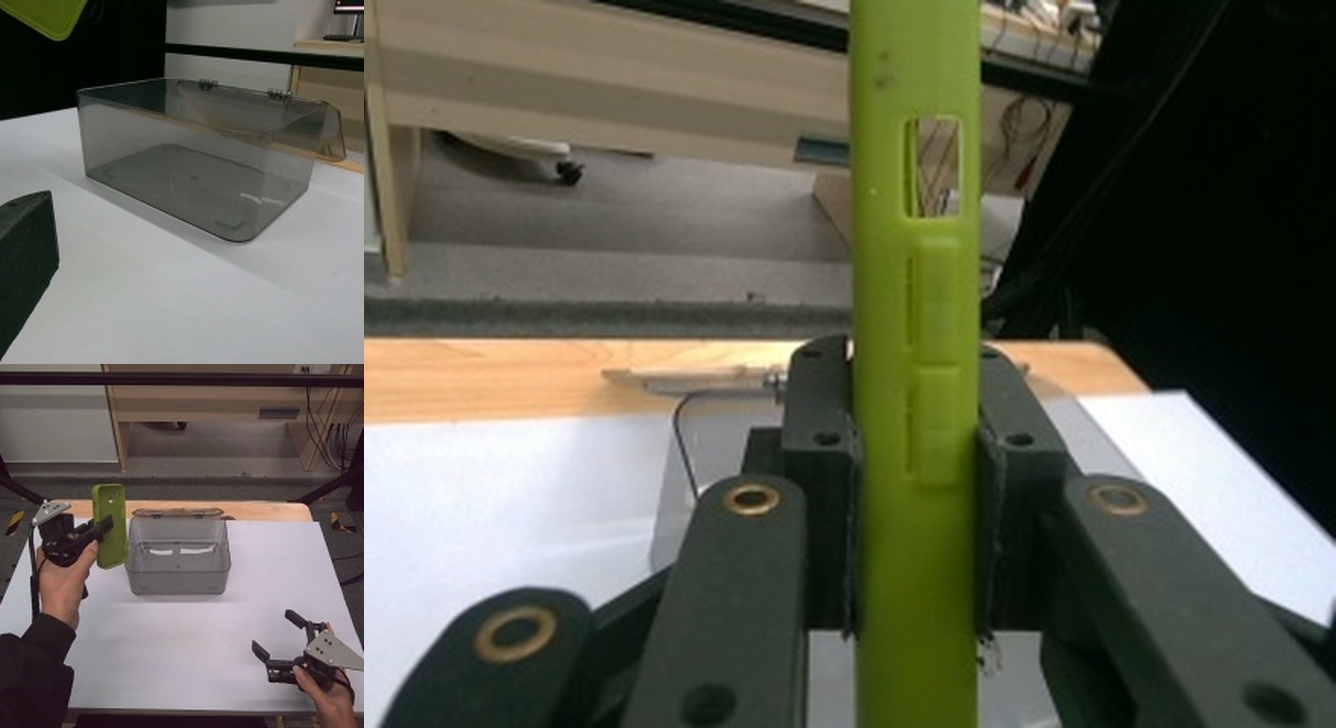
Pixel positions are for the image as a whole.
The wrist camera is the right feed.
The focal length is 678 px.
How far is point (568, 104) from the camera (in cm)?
127.9
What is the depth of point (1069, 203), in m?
1.46
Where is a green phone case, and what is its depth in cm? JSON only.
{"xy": [913, 368], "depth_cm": 8.3}
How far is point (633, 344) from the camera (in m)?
0.49
